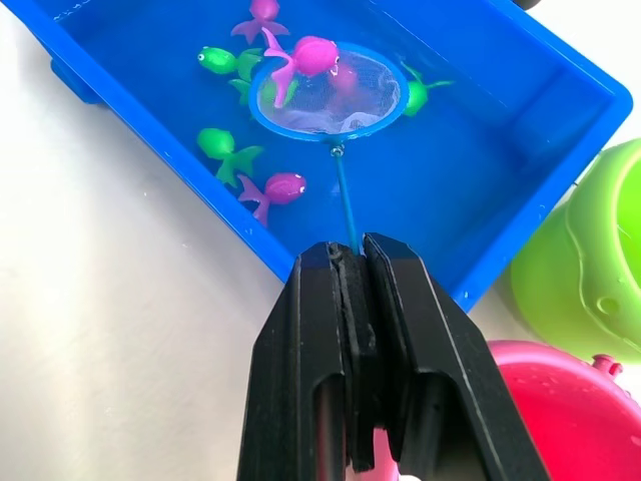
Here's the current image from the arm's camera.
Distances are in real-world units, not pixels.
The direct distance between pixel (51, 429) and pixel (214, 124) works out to 19 cm.
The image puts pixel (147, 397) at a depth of 21 cm.
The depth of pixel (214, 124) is 24 cm.
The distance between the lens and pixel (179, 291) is 23 cm.
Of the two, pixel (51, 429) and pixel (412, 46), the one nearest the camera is pixel (51, 429).
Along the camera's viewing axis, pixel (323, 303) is 6 cm out.
